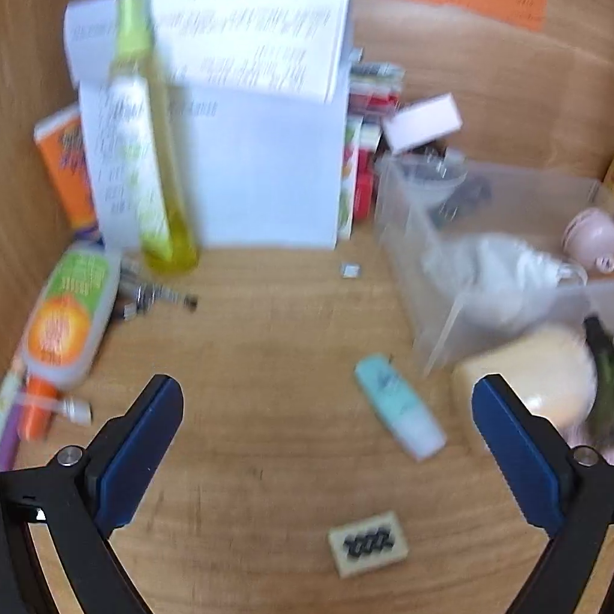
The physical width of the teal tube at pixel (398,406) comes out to 2.6 centimetres.
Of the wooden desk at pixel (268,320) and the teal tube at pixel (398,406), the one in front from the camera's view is the teal tube.
